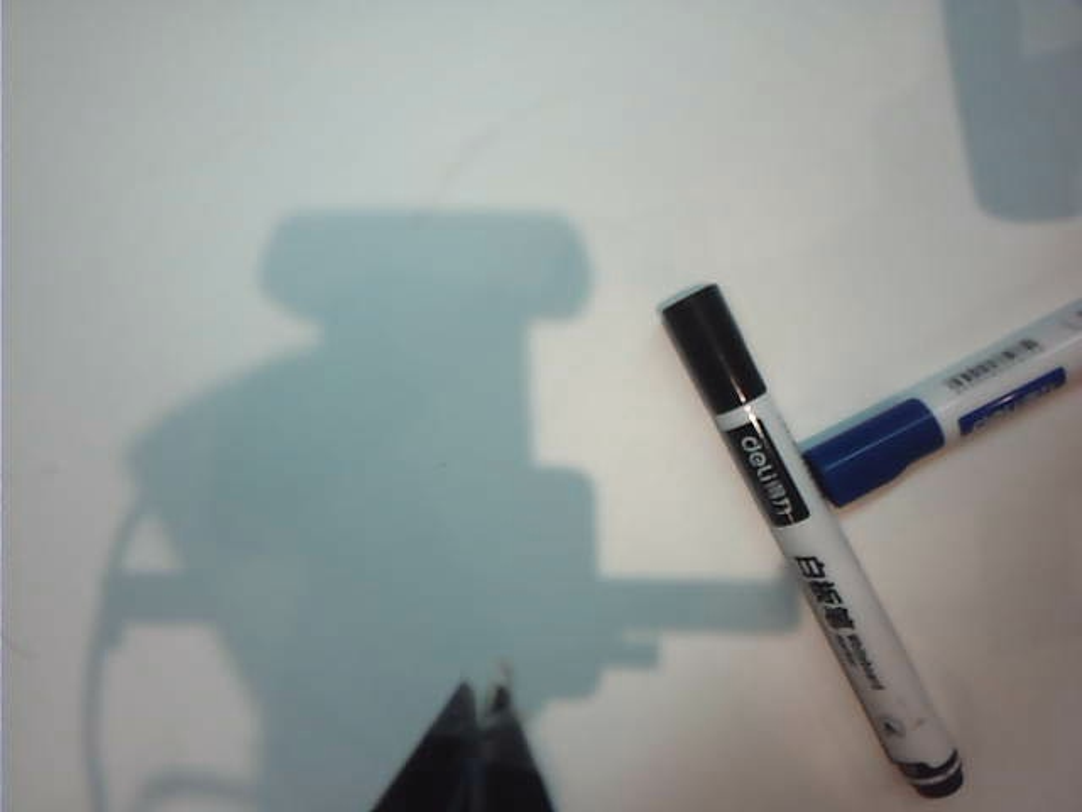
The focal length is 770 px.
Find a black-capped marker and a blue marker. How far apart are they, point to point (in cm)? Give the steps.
Black-capped marker: at (839, 592), depth ≈ 19.2 cm
Blue marker: at (857, 455), depth ≈ 19.1 cm
Difference across the image ≈ 3.4 cm
Depth difference = 19.2 − 19.1 = 0.1 cm
Total distance = √(difference across the image² + depth difference²) = √(3.4² + 0.1²) = 3.4 cm
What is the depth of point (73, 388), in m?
0.22
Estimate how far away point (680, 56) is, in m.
0.20
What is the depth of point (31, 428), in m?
0.22
